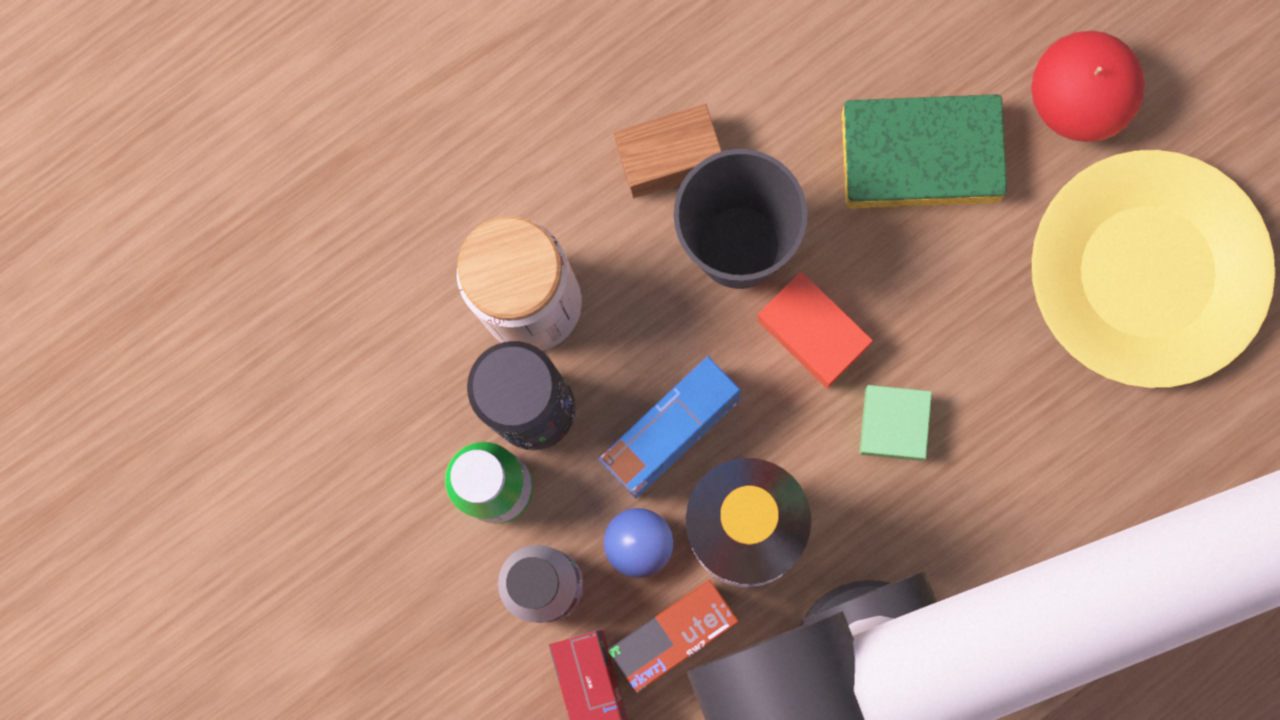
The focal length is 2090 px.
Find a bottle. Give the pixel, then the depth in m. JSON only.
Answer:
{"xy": [748, 522], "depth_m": 1.094}

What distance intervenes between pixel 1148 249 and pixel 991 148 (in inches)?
4.69

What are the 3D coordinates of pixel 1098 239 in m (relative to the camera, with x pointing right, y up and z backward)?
(0.289, 0.076, -1.319)

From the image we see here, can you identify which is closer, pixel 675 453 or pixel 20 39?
pixel 675 453

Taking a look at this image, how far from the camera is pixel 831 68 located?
52.92 inches

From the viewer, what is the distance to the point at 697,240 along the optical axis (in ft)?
4.303

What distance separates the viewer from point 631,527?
1273mm

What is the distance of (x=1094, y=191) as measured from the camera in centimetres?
131.4

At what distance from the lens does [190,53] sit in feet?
4.475

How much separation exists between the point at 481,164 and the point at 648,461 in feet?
0.770

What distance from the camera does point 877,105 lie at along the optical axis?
1.310m

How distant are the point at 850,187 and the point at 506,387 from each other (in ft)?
0.872

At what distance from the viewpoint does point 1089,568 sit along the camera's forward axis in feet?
2.874

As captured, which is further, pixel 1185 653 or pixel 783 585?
pixel 1185 653

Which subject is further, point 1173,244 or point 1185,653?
point 1185,653

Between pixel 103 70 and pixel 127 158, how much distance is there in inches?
2.41

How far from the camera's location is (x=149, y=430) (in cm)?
133.5

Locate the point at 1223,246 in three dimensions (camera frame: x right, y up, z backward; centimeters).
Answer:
(36.5, 7.1, -131.1)
